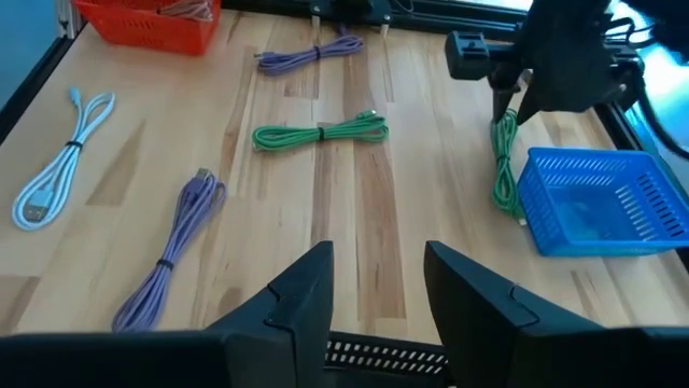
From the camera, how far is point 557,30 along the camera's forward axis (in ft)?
0.942

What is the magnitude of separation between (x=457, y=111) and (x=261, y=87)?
0.262 m

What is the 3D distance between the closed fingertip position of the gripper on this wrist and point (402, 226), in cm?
25.7

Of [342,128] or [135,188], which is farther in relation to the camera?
[342,128]

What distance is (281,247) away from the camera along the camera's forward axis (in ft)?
1.092

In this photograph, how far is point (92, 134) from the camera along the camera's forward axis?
37.3 centimetres

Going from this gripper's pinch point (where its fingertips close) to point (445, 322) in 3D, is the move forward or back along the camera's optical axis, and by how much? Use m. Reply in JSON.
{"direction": "back", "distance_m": 0.021}

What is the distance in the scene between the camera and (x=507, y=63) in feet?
1.094

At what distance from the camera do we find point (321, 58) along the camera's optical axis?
49.5 cm

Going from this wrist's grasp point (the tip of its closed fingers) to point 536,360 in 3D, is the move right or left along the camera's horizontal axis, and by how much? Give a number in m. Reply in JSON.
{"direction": "right", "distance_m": 0.018}

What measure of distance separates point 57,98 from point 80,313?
262mm

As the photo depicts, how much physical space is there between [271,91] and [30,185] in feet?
0.868

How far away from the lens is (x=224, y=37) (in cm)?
49.2

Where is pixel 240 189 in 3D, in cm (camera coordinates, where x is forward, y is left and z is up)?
(36.1, 11.5, 0.6)

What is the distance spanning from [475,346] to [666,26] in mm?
299

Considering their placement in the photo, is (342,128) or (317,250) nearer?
(317,250)

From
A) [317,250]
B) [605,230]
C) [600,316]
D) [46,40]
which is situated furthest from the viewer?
[46,40]

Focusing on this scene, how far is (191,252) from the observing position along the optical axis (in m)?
0.318

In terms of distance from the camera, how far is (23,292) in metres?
0.281

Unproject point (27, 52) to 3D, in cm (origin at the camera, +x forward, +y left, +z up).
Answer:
(42.5, 39.9, 17.5)

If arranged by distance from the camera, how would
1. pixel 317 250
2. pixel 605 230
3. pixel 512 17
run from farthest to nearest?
pixel 512 17
pixel 605 230
pixel 317 250

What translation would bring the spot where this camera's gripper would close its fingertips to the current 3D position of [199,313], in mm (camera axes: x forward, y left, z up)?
(182, 138, -81)

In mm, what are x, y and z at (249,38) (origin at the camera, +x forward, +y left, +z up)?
(498, 147, 224)

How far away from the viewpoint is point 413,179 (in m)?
0.400

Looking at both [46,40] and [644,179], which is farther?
[46,40]

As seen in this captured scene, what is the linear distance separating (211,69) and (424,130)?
0.288 m

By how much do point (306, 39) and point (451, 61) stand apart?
26.4 centimetres
